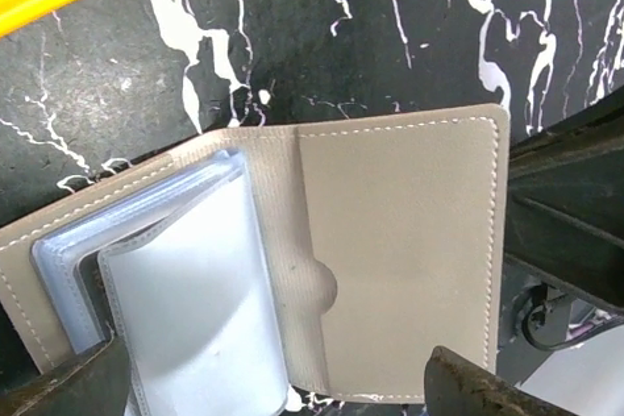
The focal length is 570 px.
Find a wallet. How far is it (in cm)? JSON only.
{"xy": [362, 227], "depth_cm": 17.3}
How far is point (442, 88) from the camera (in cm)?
23.7
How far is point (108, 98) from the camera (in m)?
0.15
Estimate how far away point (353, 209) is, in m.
0.17
